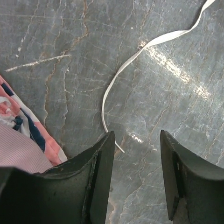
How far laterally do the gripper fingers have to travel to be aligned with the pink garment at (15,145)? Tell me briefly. My estimate is 11.9 centimetres to the left.
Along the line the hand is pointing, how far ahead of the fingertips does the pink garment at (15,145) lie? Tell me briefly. 0.7 centimetres in the pointing direction.
